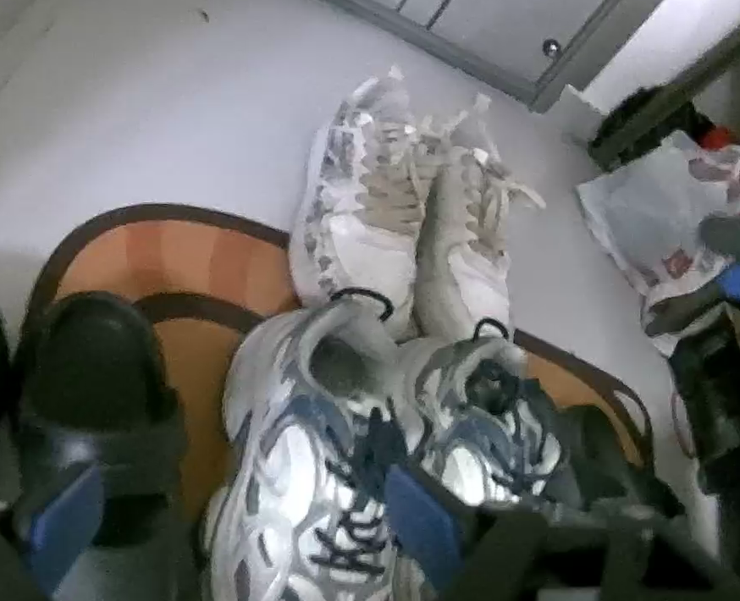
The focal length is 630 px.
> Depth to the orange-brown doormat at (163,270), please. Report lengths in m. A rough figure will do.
~0.46m
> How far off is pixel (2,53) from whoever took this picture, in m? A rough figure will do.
~0.49m
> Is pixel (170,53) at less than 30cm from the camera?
Nope
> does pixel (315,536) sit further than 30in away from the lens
Nope
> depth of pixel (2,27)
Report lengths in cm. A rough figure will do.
~49cm
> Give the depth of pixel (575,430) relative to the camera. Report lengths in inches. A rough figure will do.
~22in
